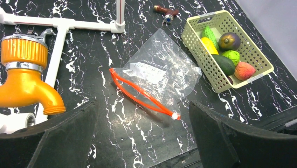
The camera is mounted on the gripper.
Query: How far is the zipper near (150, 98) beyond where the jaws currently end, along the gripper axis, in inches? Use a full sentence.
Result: Counting only the direction the gripper points, the zipper near (150, 98) is ahead of the jaw tips by 5.7 in.
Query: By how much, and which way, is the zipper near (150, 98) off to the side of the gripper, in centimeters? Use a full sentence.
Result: With respect to the gripper tips, the lateral displacement of the zipper near (150, 98) is 1.5 cm to the right.
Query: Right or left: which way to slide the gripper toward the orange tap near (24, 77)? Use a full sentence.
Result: With the gripper as reference, the orange tap near (24, 77) sits to the left.
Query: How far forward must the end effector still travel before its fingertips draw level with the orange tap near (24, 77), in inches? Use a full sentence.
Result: Moving straight along its axis, the tool tip reaches the level of the orange tap near (24, 77) after 0.7 in.
